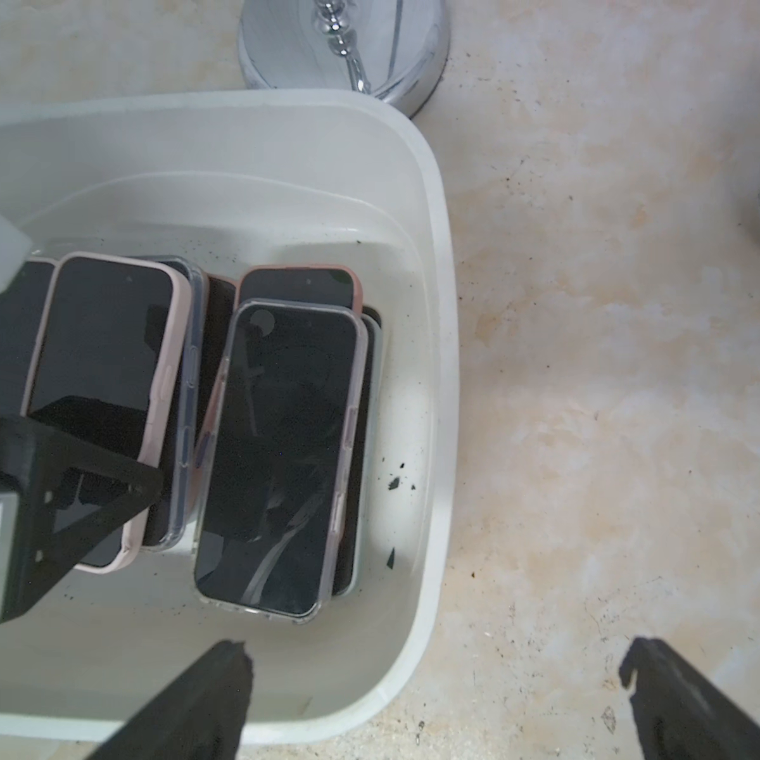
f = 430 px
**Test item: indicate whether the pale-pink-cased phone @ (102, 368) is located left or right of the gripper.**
left

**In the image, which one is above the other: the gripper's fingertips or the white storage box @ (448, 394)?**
the white storage box @ (448, 394)

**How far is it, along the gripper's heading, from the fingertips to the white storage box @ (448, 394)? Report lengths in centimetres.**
9.5

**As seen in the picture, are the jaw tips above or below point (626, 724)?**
above

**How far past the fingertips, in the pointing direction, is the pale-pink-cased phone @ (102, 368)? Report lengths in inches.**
5.5

